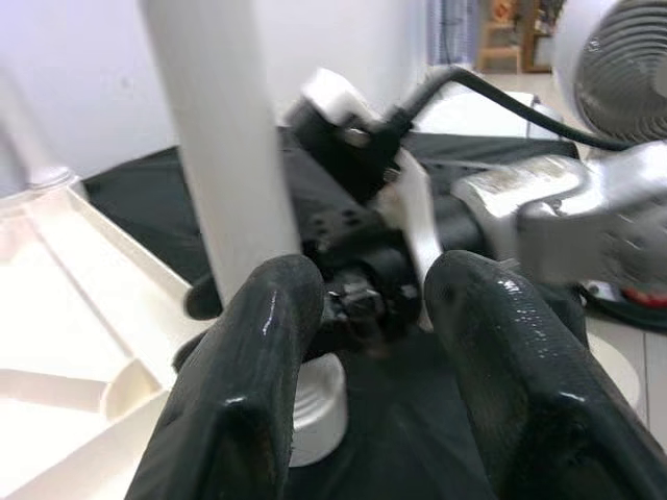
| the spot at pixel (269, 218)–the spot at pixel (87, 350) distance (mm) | 169 |
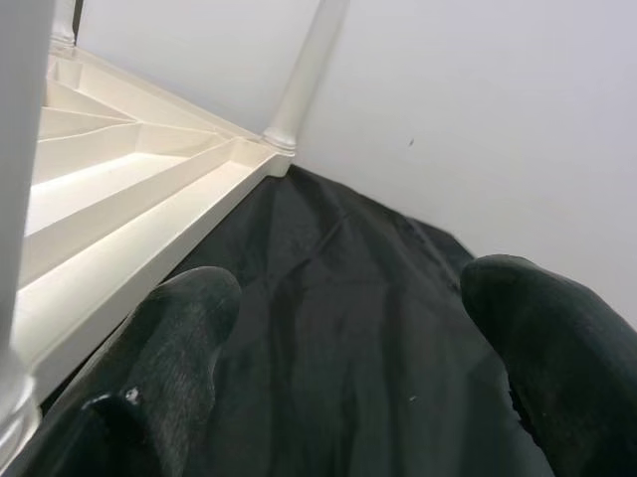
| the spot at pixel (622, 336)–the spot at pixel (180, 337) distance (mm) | 71 |
